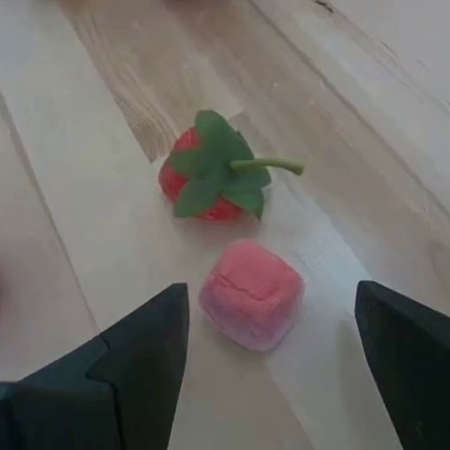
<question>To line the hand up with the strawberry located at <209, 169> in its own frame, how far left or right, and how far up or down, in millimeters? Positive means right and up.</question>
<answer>-19, 29</answer>
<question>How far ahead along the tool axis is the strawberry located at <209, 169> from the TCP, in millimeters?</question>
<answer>26</answer>
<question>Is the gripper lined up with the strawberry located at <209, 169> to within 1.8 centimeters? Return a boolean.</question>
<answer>false</answer>
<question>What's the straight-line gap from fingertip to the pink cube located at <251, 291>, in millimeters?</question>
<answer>7</answer>
